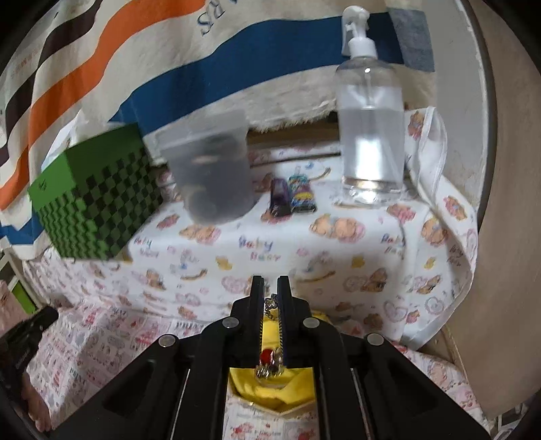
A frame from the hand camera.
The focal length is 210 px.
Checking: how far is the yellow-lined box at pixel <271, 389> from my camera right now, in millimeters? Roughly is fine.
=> About 146 millimeters.
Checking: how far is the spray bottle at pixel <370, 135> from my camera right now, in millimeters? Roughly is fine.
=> About 177 millimeters.
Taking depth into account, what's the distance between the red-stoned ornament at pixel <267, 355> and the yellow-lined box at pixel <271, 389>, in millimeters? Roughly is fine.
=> About 49 millimeters.
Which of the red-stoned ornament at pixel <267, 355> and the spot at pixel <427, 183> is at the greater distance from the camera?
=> The red-stoned ornament at pixel <267, 355>.
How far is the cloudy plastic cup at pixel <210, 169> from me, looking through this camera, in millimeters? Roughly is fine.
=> About 176 millimeters.
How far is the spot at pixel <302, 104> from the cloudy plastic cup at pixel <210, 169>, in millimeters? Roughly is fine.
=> About 113 millimeters.
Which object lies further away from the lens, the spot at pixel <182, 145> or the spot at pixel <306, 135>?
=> The spot at pixel <306, 135>.
